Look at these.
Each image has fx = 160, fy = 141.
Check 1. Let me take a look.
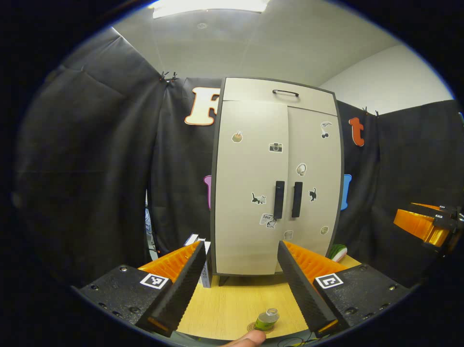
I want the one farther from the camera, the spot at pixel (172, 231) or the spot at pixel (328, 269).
spot at pixel (172, 231)
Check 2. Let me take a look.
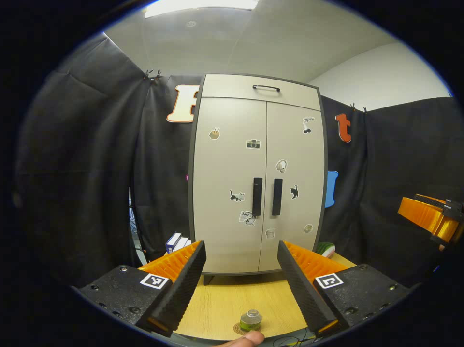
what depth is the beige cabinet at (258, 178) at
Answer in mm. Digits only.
511
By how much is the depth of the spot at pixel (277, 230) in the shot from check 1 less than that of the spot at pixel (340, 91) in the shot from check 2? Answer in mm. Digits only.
997
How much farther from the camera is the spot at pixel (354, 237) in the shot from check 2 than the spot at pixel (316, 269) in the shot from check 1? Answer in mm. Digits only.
856
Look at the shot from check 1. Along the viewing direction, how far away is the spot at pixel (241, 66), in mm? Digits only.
1773
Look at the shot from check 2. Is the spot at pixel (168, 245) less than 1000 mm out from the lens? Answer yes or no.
yes
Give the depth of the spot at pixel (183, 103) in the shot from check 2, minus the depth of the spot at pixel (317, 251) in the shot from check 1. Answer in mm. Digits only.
308
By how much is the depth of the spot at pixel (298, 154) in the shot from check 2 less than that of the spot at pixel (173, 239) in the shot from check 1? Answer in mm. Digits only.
347
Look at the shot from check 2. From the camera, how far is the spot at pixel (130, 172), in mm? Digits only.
737
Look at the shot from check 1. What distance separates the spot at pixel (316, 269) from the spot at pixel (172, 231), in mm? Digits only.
967
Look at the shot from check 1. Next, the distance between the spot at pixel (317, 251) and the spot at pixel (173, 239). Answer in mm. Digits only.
839
